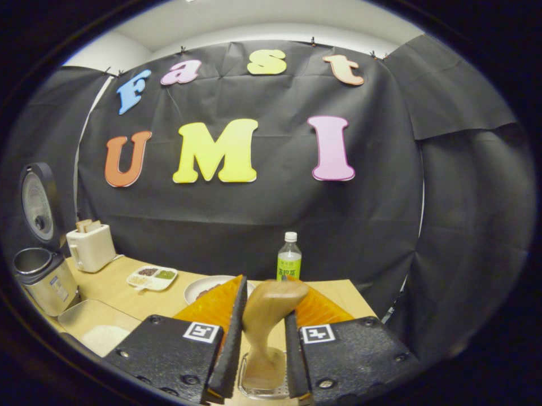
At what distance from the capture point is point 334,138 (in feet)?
1.988

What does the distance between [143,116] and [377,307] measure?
1617mm

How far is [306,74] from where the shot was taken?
2.044ft

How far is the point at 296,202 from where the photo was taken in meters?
0.641

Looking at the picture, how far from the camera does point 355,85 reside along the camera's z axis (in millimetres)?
600

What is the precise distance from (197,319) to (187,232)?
0.663m

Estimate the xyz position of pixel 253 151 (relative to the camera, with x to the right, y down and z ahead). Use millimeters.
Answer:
(-63, -219, 655)

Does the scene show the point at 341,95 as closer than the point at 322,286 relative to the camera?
No

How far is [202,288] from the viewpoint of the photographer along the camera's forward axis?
436mm

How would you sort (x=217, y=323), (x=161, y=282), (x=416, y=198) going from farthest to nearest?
1. (x=416, y=198)
2. (x=161, y=282)
3. (x=217, y=323)

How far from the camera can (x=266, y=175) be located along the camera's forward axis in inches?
25.65

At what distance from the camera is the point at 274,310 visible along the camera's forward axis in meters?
0.076

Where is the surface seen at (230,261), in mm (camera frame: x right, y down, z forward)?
(-159, 266, 670)

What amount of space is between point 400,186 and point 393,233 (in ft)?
0.738

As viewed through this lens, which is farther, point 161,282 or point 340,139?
point 340,139

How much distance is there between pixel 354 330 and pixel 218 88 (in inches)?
36.01

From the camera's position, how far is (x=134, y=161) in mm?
632

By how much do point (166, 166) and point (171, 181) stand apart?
0.270 feet

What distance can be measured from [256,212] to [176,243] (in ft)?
1.203

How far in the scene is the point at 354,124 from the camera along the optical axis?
604mm

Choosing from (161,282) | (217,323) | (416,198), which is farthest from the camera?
(416,198)

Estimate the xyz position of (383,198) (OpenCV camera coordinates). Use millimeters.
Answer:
(450, -22, 624)

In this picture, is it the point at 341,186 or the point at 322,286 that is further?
the point at 341,186
